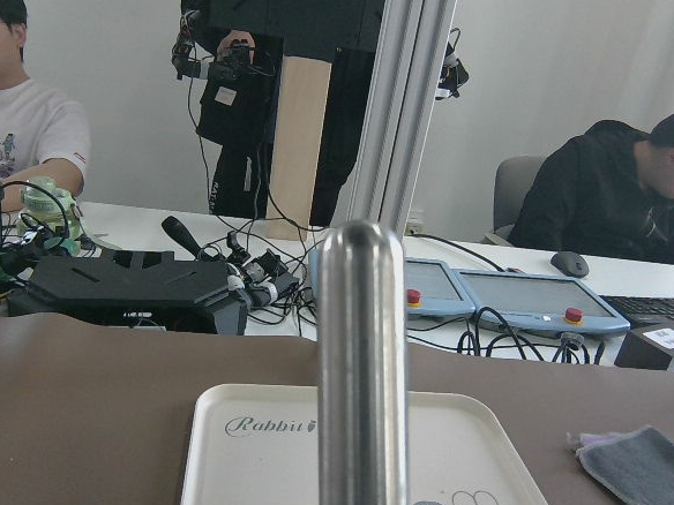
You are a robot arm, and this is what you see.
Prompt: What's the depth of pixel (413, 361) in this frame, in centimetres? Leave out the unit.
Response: 65.0

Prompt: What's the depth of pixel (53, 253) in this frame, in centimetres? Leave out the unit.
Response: 79.3

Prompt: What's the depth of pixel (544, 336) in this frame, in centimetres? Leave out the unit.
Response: 98.5

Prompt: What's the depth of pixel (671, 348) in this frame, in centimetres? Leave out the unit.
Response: 88.0

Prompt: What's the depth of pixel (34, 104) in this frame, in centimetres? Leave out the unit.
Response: 135.2

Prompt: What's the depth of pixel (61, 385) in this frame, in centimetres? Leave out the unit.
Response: 51.4

